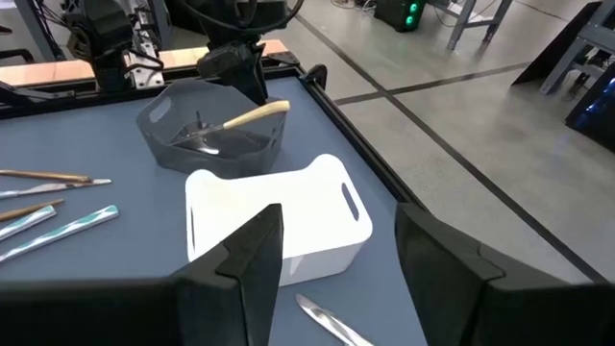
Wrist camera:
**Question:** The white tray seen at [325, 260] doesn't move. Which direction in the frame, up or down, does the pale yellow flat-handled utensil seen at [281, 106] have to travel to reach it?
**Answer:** down

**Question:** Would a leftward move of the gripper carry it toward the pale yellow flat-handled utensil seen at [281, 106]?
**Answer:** yes

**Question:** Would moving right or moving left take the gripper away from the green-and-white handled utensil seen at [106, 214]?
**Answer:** right

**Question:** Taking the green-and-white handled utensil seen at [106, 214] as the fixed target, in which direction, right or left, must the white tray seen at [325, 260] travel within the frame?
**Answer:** left

